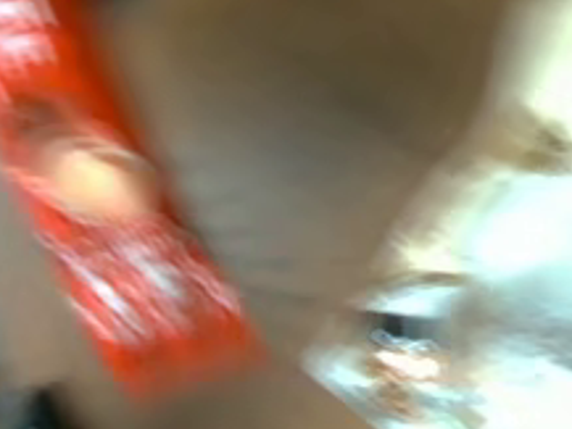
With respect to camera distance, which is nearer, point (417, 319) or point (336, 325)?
point (417, 319)

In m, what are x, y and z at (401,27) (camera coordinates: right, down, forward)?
(0.049, -0.078, 0.352)

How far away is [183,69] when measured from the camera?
0.49 m

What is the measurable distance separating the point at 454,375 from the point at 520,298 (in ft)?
0.11

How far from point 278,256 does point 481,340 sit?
14.5 cm

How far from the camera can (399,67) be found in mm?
351

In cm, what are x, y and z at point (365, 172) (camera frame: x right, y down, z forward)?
(3.5, -1.8, 36.4)

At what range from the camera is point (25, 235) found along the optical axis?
64.8 cm

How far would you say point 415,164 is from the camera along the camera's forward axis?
0.34m

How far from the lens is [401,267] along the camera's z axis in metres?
0.32

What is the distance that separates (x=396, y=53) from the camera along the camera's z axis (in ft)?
1.16

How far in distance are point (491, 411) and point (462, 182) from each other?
0.297 ft

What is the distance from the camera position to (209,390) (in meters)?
0.44

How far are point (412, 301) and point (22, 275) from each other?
0.41m

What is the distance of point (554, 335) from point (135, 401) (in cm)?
30.2

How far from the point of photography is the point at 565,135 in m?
0.27

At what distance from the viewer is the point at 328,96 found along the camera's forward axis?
38.6 cm

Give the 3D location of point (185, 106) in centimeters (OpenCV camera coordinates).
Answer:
(-5.4, -6.0, 48.1)

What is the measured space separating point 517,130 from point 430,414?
103mm
